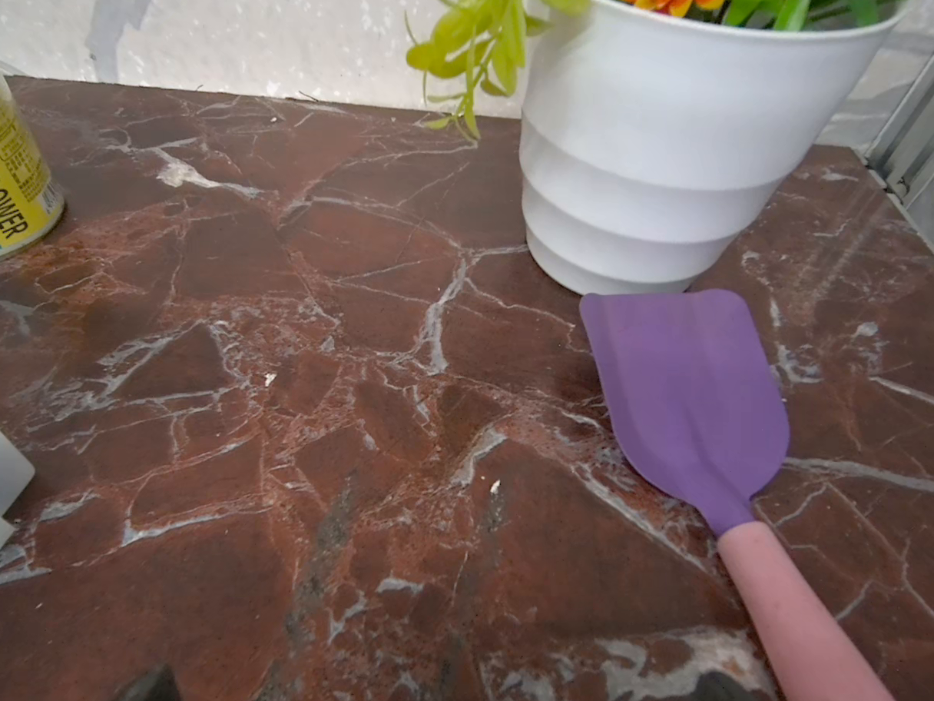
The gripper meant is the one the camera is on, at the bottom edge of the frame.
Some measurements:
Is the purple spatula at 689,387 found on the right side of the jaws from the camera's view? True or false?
true

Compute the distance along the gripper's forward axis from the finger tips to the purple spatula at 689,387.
12.4 centimeters or so.

